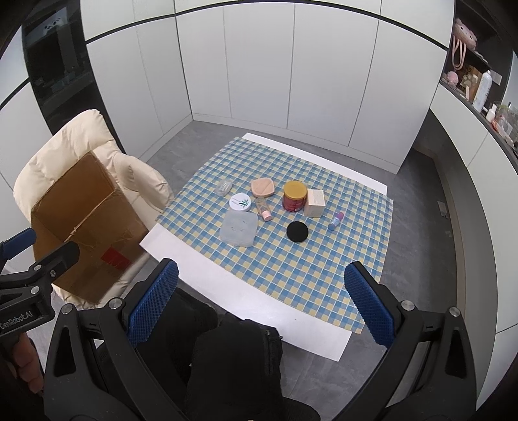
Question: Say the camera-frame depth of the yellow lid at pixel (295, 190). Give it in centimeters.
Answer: The yellow lid at pixel (295, 190) sits about 47.1 cm away.

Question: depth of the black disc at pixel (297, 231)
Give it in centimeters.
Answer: Around 46.3 cm.

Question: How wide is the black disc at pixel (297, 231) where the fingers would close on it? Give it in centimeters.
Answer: That'd be about 5.2 cm.

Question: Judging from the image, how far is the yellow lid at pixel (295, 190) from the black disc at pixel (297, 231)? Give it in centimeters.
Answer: I'd say 9.7 cm.

